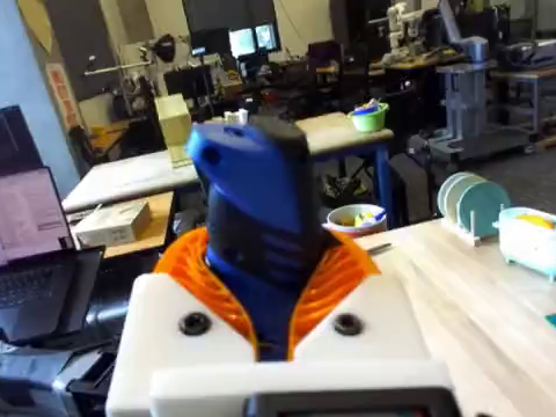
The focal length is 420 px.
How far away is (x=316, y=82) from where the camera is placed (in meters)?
4.036

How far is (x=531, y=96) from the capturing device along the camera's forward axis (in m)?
2.297

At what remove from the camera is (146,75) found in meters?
4.008

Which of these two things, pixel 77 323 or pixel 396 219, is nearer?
pixel 77 323

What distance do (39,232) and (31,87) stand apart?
6.271 ft

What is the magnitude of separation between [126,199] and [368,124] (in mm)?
1099

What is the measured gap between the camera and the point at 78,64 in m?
3.487

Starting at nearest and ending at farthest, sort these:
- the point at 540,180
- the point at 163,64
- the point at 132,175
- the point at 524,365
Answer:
the point at 524,365, the point at 132,175, the point at 540,180, the point at 163,64

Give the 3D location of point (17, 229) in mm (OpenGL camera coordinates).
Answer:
(-630, -52, -1010)

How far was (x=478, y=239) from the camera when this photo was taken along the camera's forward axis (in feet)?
2.937

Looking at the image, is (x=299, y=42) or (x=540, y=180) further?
(x=299, y=42)

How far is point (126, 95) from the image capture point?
392.2cm

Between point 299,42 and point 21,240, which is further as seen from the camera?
point 299,42

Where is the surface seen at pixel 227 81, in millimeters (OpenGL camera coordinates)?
(-513, 1289, -4273)

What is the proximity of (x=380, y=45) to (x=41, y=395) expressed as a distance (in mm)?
3973

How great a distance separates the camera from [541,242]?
2.447 feet

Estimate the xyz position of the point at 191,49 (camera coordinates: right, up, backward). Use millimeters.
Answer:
(-857, 1582, -4163)

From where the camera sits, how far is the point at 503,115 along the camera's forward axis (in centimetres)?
240.3

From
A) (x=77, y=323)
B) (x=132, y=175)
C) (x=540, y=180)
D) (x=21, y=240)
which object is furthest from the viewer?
(x=540, y=180)

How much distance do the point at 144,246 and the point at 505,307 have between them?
0.948 m

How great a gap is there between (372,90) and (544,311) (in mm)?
3255

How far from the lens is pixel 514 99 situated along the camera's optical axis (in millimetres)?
2349

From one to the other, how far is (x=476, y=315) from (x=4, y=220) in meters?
1.029
